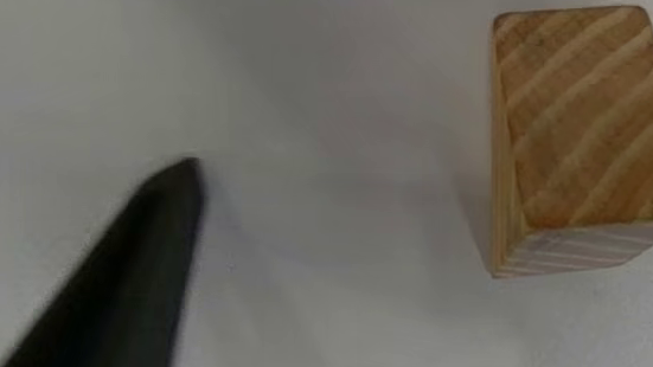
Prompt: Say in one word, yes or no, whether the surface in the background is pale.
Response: Yes

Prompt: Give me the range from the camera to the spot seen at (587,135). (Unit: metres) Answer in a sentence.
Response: The spot seen at (587,135) is at a depth of 0.112 m.

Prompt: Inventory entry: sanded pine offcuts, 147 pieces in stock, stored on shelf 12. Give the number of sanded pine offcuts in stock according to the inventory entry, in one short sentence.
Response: There are 147 pieces in stock.

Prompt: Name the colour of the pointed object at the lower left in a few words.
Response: Black

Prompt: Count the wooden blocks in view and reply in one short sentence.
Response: There is one wooden block in view.

